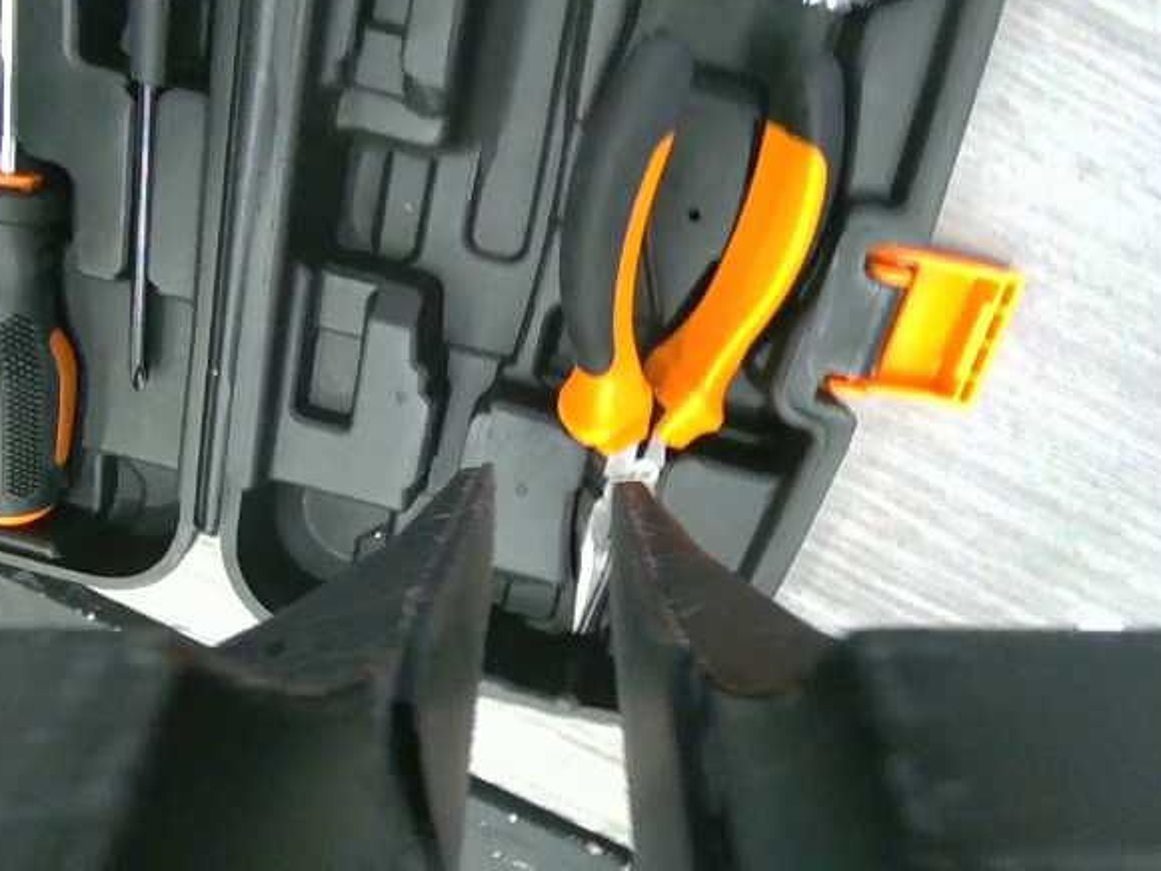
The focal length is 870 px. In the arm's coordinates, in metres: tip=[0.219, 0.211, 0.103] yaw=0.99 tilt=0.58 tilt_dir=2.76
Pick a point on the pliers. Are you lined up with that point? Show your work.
Pliers: pixel (616, 386)
Going straight down, the gripper lands at: (581, 403)
Offset right in the image ≈ 0.008 m
Offset up in the image ≈ 0.005 m
Image right, in the arm's axes = (cos(yaw), sin(yaw)) = (cos(0.99), sin(0.99)) = (0.549, 0.836)
Image up, in the arm's axes = (-sin(yaw), cos(yaw)) = (-0.836, 0.549)
Move = offset right * image right + offset up * image up = 0.008 * (0.549, 0.836) + 0.005 * (-0.836, 0.549) = (0.000, 0.009) m
Goal = tip + move = (0.219, 0.211) + (0.000, 0.009) = (0.219, 0.220) m
Length of the move = sqrt(0.000^2 + 0.009^2) = 0.009 m
Lined up (within 0.02 m)? 0.009 < 0.02, so yes
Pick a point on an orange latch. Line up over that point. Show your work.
Orange latch: pixel (958, 290)
Going straight down, the gripper lands at: (581, 403)
Offset right in the image ≈ 0.091 m
Offset up in the image ≈ 0.020 m
Image right, in the arm's axes = (cos(yaw), sin(yaw)) = (cos(0.99), sin(0.99)) = (0.549, 0.836)
Image up, in the arm's axes = (-sin(yaw), cos(yaw)) = (-0.836, 0.549)
Move = offset right * image right + offset up * image up = 0.091 * (0.549, 0.836) + 0.020 * (-0.836, 0.549) = (0.033, 0.087) m
Goal = tip + move = (0.219, 0.211) + (0.033, 0.087) = (0.252, 0.298) m
Length of the move = sqrt(0.033^2 + 0.087^2) = 0.093 m
Lined up already (within 0.02 m)? 0.093 >= 0.02, so no
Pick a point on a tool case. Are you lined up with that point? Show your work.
Tool case: pixel (400, 40)
Going straight down, the gripper lands at: (581, 403)
Offset right in the image ≈ -0.044 m
Offset up in the image ≈ 0.079 m
Image right, in the arm's axes = (cos(yaw), sin(yaw)) = (cos(0.99), sin(0.99)) = (0.549, 0.836)
Image up, in the arm's axes = (-sin(yaw), cos(yaw)) = (-0.836, 0.549)
Move = offset right * image right + offset up * image up = -0.044 * (0.549, 0.836) + 0.079 * (-0.836, 0.549) = (-0.090, 0.007) m
Goal = tip + move = (0.219, 0.211) + (-0.090, 0.007) = (0.129, 0.218) m
Length of the move = sqrt((-0.090)^2 + 0.007^2) = 0.090 m
Lined up (within 0.02 m)? 0.090 >= 0.02, so no
